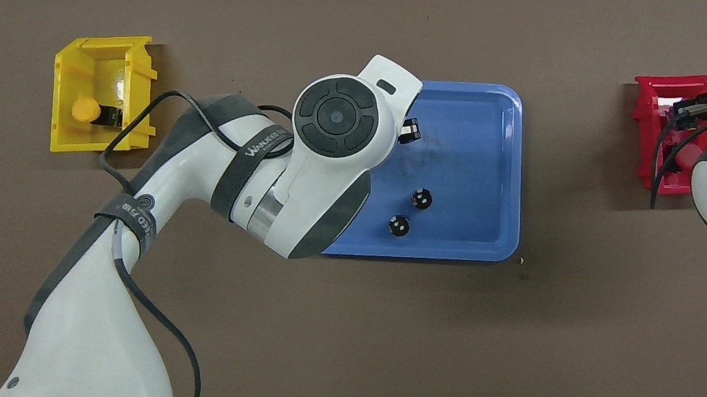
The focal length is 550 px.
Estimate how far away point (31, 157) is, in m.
0.851
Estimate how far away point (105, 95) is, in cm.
85.8
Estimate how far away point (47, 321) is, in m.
0.367
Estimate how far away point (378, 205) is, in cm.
84.4
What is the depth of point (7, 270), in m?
0.838
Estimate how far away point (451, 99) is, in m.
0.852
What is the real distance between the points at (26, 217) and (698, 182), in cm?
92.6
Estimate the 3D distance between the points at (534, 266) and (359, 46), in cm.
43.6
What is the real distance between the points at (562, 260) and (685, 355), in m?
0.223
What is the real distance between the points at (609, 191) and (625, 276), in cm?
13.1
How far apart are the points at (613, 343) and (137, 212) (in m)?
0.685
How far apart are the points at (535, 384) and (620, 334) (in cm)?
14.6
